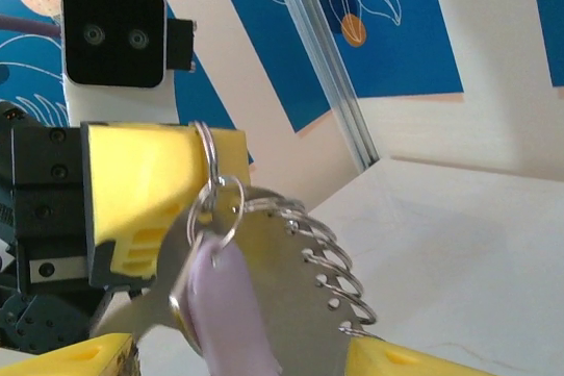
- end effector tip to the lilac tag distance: 1.2 cm
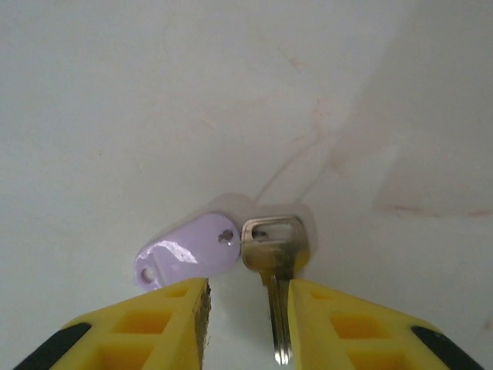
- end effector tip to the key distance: 2.0 cm
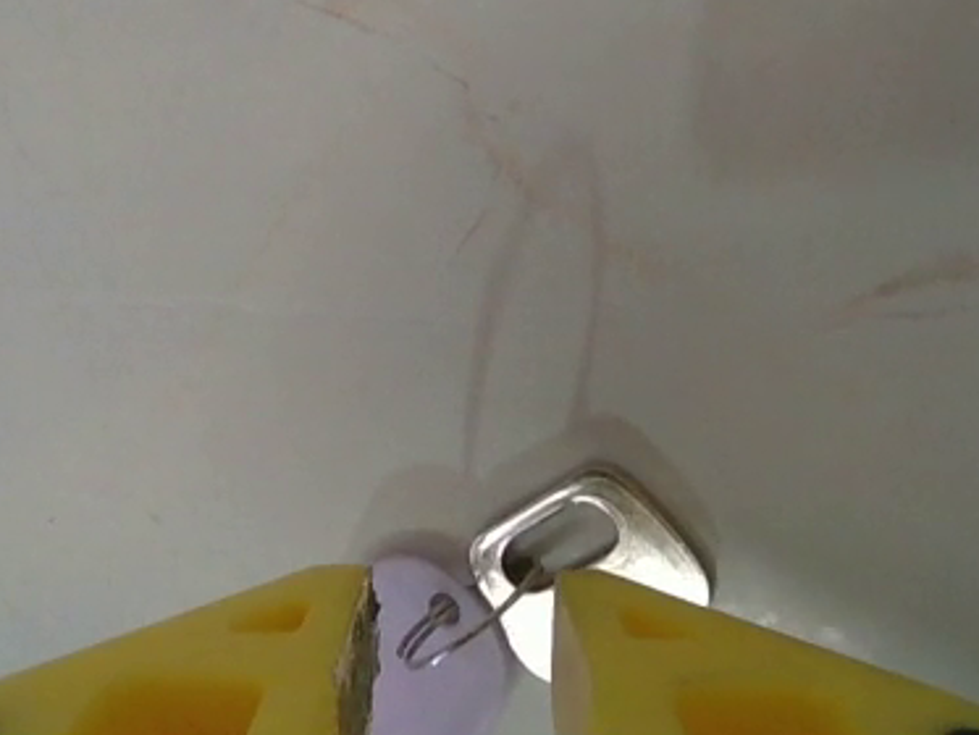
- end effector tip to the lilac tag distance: 3.6 cm
